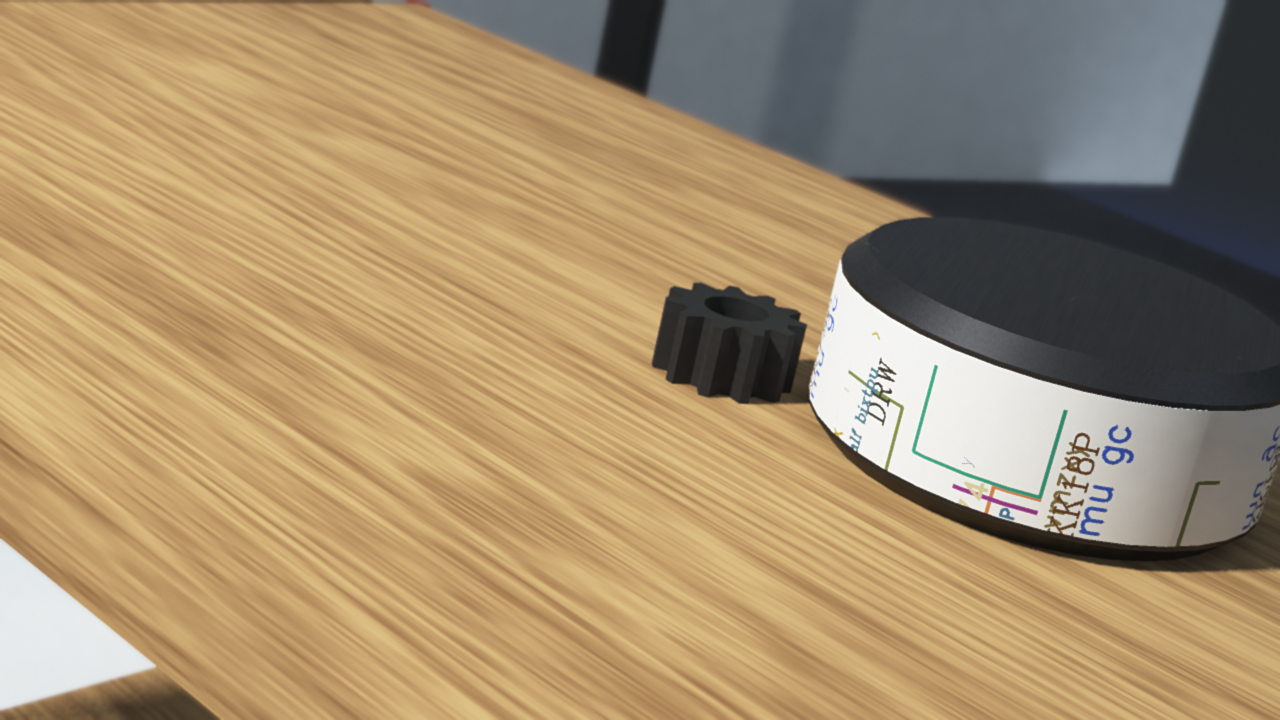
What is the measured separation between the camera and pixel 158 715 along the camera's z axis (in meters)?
0.659

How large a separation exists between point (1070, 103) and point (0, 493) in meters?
5.505

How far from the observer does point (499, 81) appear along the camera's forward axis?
0.577 m

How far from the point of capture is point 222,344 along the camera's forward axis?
350 millimetres

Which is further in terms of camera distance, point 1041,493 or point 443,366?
point 443,366

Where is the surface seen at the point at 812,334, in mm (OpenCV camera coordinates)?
(36, -5, 420)

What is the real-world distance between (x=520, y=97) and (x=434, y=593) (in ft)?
0.997

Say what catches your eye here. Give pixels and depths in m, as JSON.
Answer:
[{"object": "can", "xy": [1050, 388], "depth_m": 0.325}]

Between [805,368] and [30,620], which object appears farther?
[30,620]

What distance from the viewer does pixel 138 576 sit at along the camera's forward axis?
278 mm

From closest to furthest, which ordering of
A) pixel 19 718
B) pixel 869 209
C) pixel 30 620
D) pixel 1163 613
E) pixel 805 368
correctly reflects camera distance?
pixel 1163 613 → pixel 805 368 → pixel 869 209 → pixel 19 718 → pixel 30 620

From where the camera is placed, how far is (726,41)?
4859mm

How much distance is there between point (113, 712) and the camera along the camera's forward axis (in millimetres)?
655

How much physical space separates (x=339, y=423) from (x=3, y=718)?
36.3 centimetres

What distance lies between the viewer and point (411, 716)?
0.816 feet

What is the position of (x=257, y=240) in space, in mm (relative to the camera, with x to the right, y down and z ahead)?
(-77, -24, 405)

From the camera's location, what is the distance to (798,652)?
28.5 centimetres

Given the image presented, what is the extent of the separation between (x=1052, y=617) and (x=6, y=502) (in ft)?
0.528
